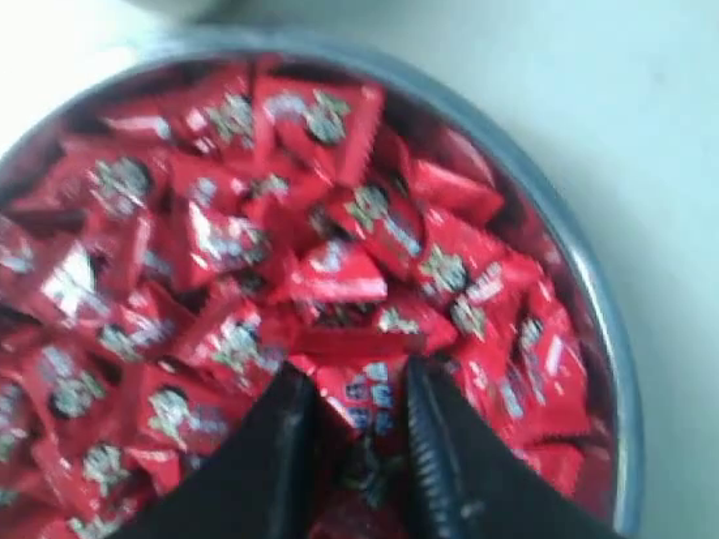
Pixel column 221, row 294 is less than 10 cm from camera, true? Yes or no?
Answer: No
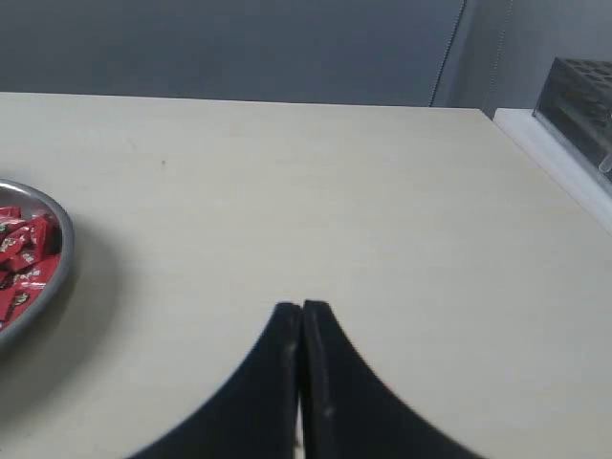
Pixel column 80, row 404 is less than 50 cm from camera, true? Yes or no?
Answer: Yes
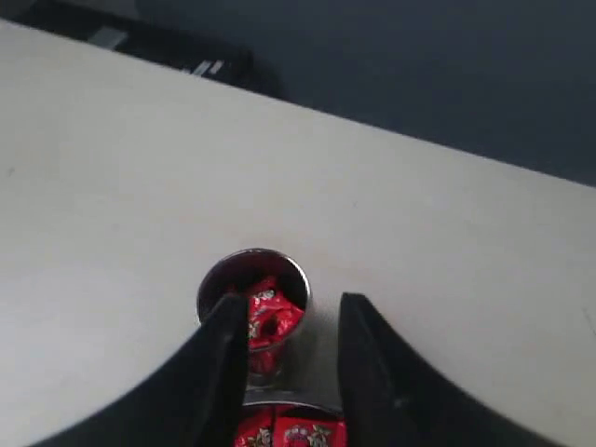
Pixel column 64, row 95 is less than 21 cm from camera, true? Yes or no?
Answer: No
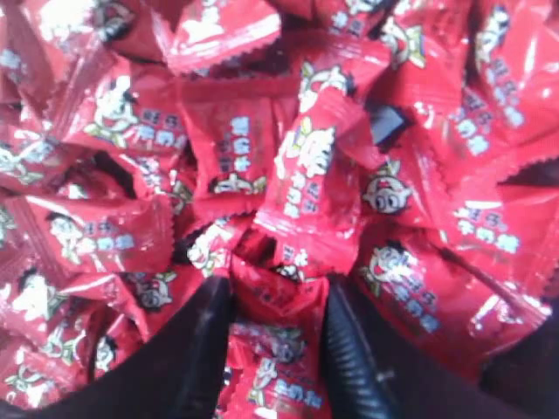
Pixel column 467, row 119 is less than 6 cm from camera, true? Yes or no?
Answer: No
